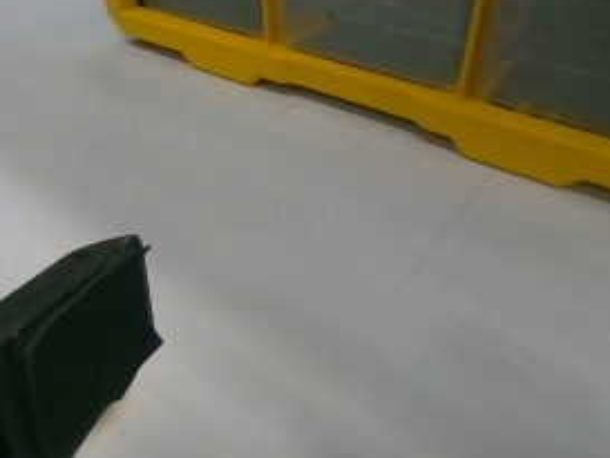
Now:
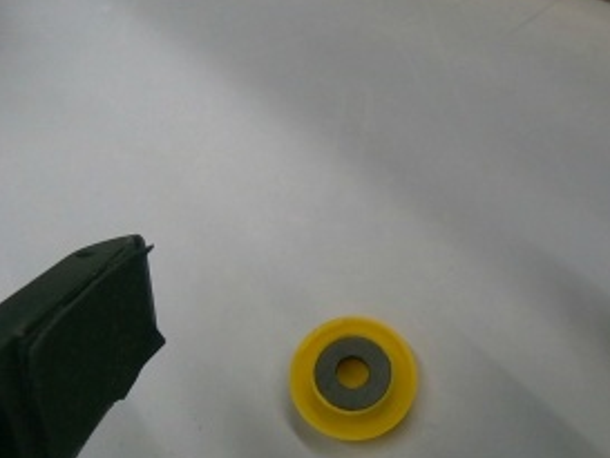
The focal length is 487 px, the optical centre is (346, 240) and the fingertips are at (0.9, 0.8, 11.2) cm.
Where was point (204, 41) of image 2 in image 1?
out of view
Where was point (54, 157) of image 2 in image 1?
out of view
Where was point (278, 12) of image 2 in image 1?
[63, 122]
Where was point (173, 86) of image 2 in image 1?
out of view
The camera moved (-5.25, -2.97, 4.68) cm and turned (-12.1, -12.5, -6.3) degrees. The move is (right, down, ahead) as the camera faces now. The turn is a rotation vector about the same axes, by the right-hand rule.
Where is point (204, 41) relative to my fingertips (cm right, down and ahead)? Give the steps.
Match in image 1: out of view, so can't triangulate
Estimated depth ≈ 20.7 cm
Right of the camera = (x - centre x) · depth / focal length = (204 - 346) · 20.7 / 487 = -6.0 cm
Down from the camera = (y - centre y) · depth / focal length = (41 - 240) · 20.7 / 487 = -8.5 cm
Offset = (right, down, depth) - fingertips = (-6.0, -8.5, 20.7) - (0.9, 0.8, 11.2) = (-6.9, -9.3, 9.5) cm
If I closed now, would that point be between the fingertips? no
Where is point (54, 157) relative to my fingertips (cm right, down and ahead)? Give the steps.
Match in image 1: out of view, so can't triangulate
Estimated depth ≈ 16.8 cm
Right of the camera = (x - centre x) · depth / focal length = (54 - 346) · 16.8 / 487 = -10.1 cm
Down from the camera = (y - centre y) · depth / focal length = (157 - 240) · 16.8 / 487 = -2.9 cm
Offset = (right, down, depth) - fingertips = (-10.1, -2.9, 16.8) - (0.9, 0.8, 11.2) = (-11.0, -3.7, 5.6) cm
If I closed now, would that point be between the fingertips? no
